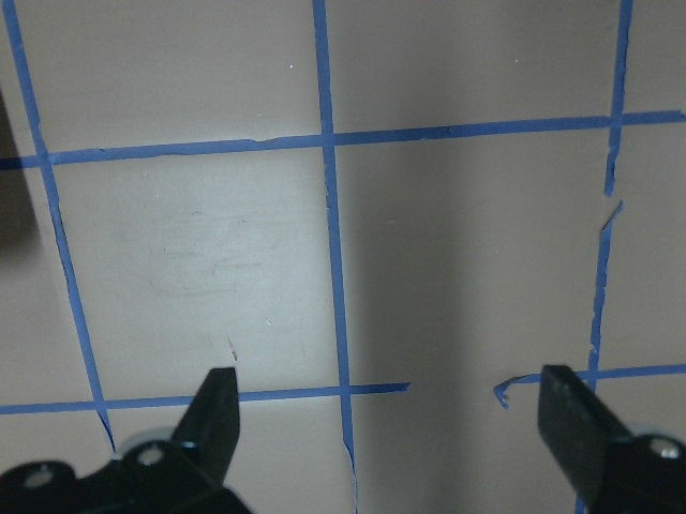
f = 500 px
<question>Along the viewing direction, how far away is pixel <300, 463>?</question>
<answer>approximately 19.0in</answer>
<question>Please verify whether the lens is less than 40in from pixel <56, 112>.</question>
<answer>yes</answer>
<question>From the camera, how far is pixel <519, 354>?</question>
<answer>approximately 18.0in</answer>
